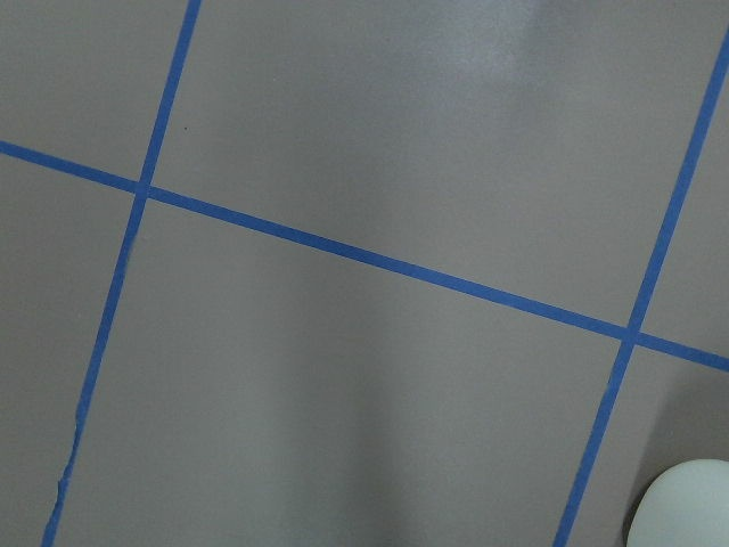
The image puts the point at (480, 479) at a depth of 41.8 centimeters.
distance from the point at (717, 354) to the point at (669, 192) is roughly 13.0 centimeters
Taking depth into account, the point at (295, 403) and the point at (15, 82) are 34.7 centimeters apart.
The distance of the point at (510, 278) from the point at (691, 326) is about 14.2 centimeters.
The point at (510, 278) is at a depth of 40.7 centimeters.
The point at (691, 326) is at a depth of 40.0 centimeters.
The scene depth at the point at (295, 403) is 42.5 centimeters.
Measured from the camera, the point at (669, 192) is 39.6 centimeters away.
